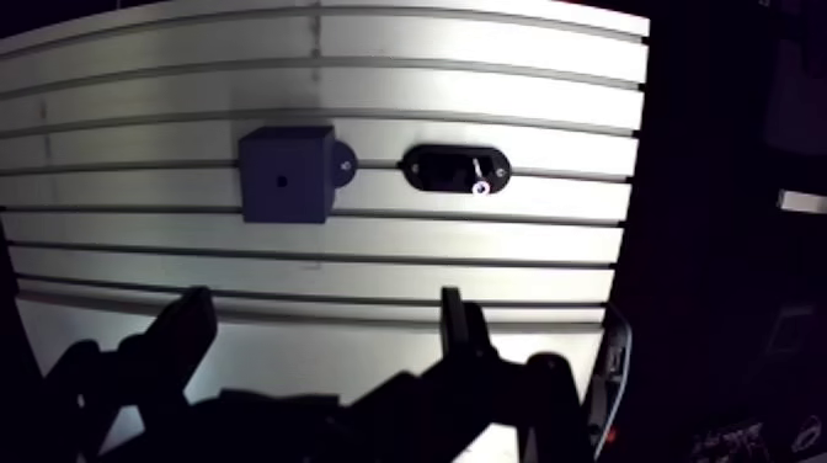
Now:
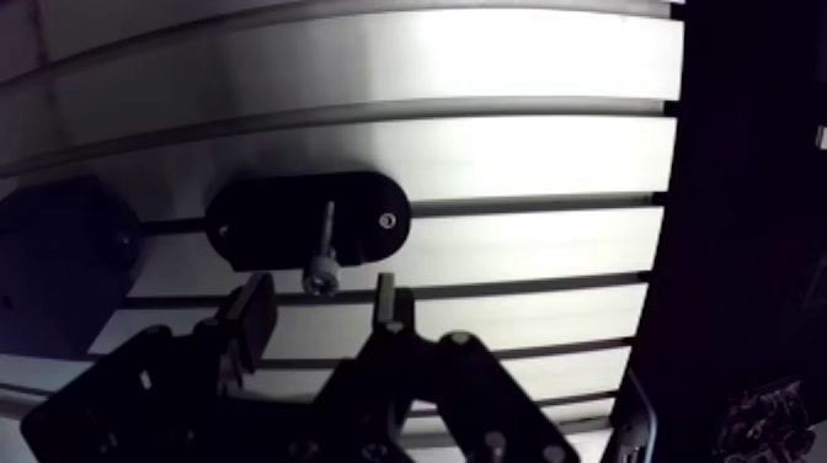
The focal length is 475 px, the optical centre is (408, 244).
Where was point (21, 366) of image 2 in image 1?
[187, 266]
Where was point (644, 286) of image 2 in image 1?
[621, 230]
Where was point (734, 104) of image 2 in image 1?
[705, 167]
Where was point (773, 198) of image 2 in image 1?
[737, 251]
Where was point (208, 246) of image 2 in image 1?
[401, 177]
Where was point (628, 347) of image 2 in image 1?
[612, 271]
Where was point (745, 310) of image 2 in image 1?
[710, 352]
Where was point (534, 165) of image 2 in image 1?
[569, 155]
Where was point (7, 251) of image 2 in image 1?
[303, 149]
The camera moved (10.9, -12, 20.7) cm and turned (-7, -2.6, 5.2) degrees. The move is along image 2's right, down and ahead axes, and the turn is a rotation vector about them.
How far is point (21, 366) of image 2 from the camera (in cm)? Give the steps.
Same point in image 1: (187, 266)
Lens distortion: too large to triangulate
Depth ≈ 29.7 cm
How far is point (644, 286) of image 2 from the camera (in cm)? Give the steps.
Same point in image 1: (621, 230)
Lens distortion: too large to triangulate
Depth ≈ 25.5 cm
